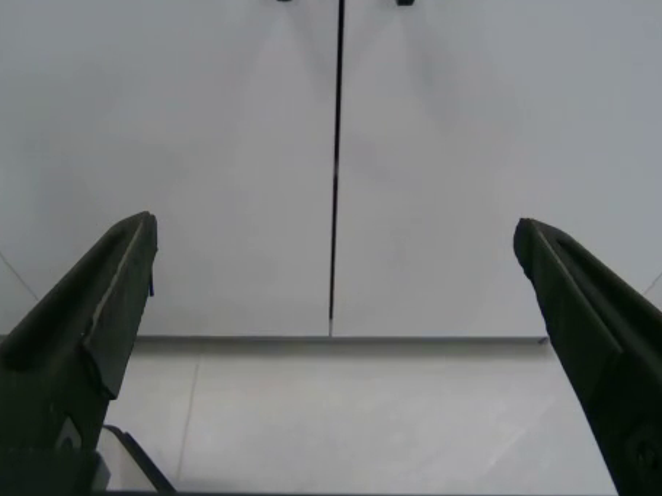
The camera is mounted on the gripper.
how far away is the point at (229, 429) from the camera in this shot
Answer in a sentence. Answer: The point at (229, 429) lies at roughly 66.8 cm from the camera.
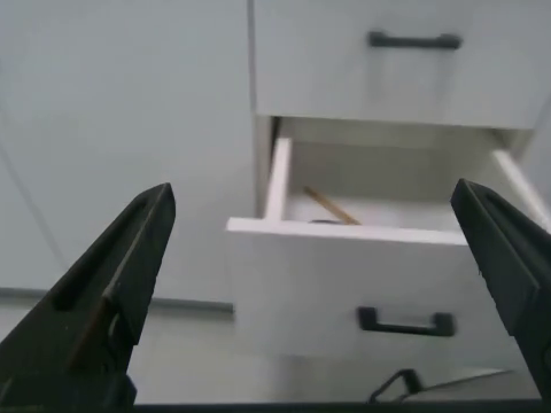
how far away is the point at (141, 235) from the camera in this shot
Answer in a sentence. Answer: The point at (141, 235) lies at roughly 10.0 cm from the camera.
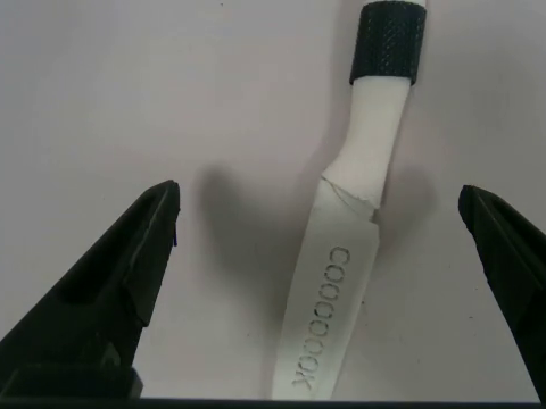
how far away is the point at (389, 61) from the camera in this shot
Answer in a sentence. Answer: The point at (389, 61) lies at roughly 14.8 cm from the camera.
